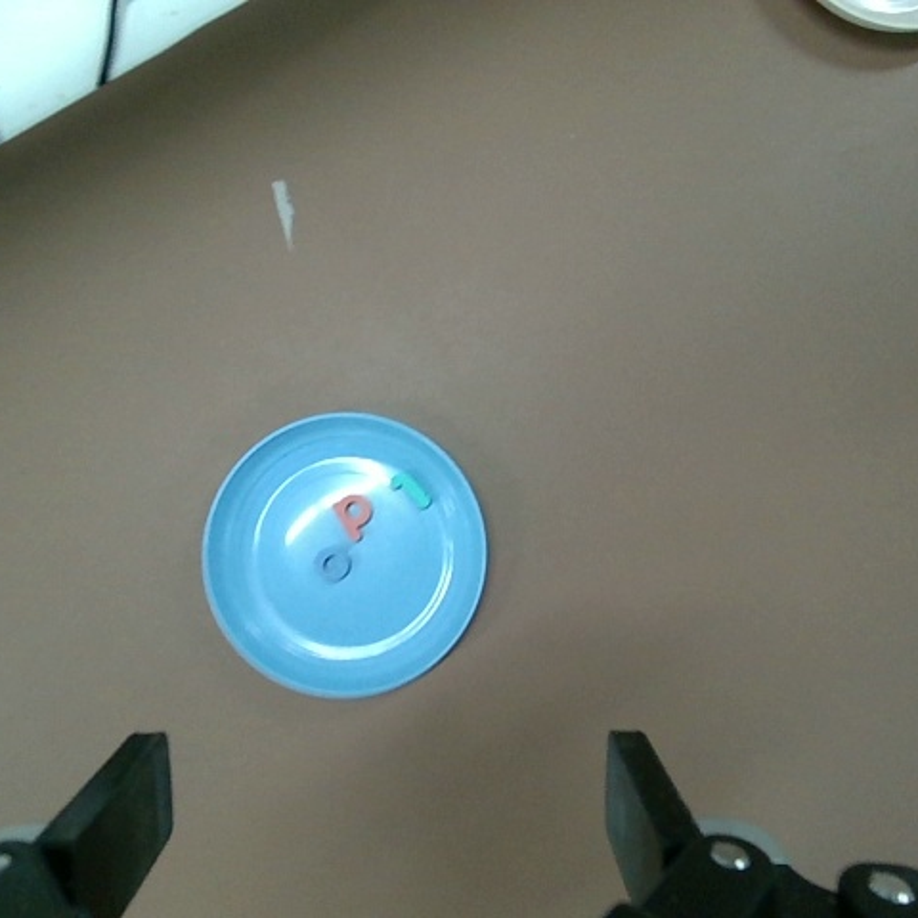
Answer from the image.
Only counting the approach direction, the blue plate near [345, 540] is forward of the fingertip plane by 371 mm.
Horizontally, the blue plate near [345, 540] is offset from the gripper to the left.
